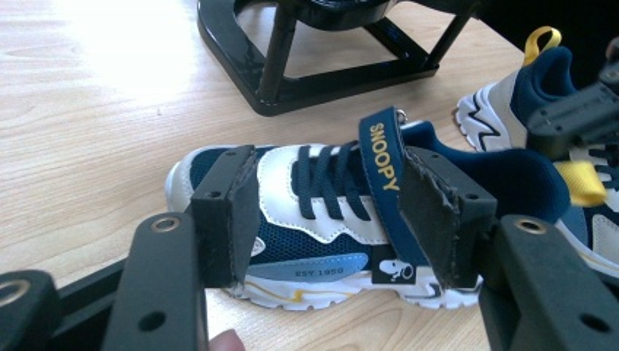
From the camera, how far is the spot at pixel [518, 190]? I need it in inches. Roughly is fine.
About 7 in.
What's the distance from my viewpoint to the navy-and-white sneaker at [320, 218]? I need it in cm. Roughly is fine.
About 16 cm.
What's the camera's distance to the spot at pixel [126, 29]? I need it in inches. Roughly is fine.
About 11 in.
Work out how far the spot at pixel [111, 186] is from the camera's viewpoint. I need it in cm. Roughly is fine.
About 20 cm.
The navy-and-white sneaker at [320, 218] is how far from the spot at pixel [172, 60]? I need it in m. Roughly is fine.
About 0.21 m.
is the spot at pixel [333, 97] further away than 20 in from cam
No.
